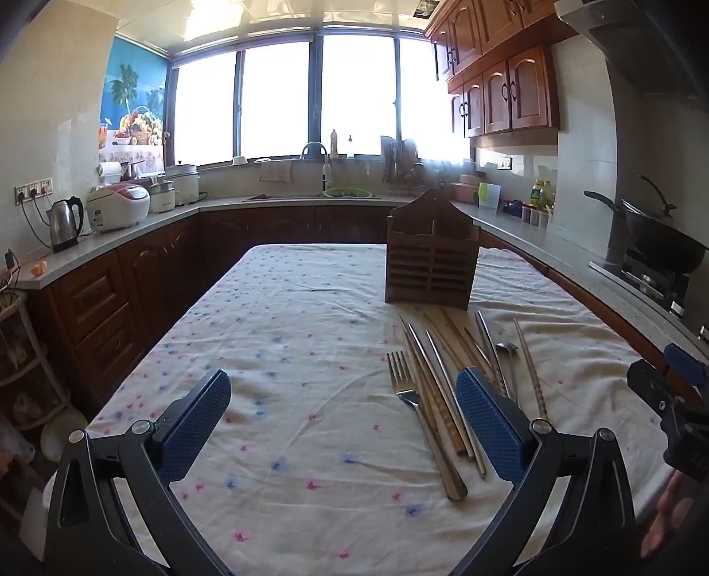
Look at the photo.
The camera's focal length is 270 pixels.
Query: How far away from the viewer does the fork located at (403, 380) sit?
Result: About 27.2 cm
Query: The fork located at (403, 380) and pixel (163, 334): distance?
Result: About 127.3 cm
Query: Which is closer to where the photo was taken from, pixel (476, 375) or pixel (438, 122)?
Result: Pixel (476, 375)
